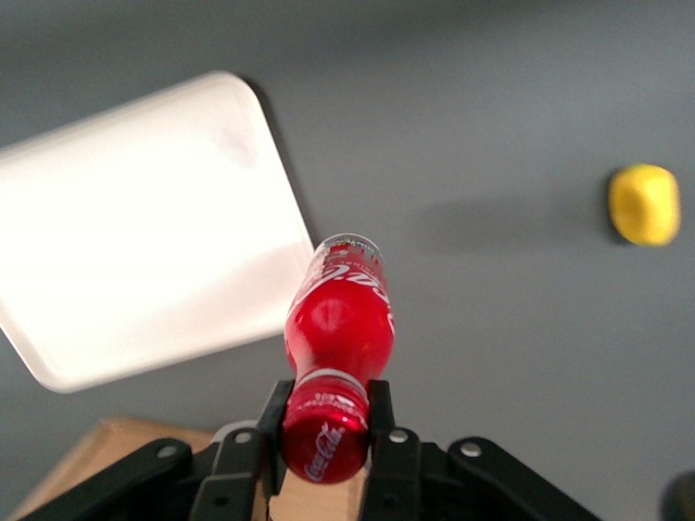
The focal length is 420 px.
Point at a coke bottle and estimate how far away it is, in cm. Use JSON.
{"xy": [339, 315], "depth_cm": 17.6}
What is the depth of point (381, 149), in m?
0.414
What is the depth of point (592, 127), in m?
0.404
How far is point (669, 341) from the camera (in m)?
0.483
